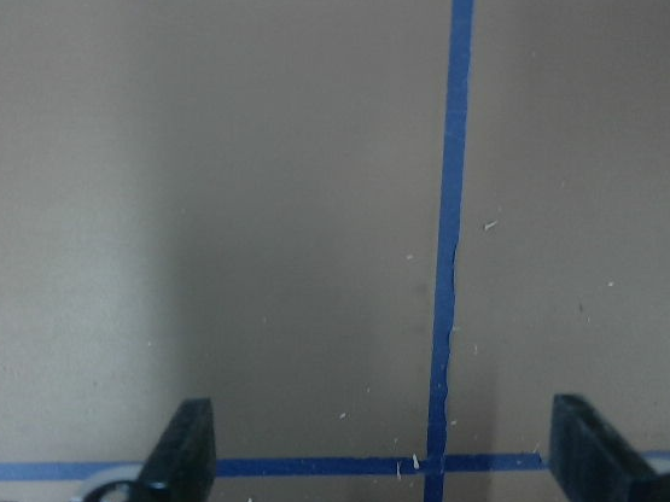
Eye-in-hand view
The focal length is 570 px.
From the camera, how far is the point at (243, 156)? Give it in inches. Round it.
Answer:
10
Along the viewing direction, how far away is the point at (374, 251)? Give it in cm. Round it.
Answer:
26
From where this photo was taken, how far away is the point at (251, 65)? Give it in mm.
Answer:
248
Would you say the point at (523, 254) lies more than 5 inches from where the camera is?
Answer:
Yes.
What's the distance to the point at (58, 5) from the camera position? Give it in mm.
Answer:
241
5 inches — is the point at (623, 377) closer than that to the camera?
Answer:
No.
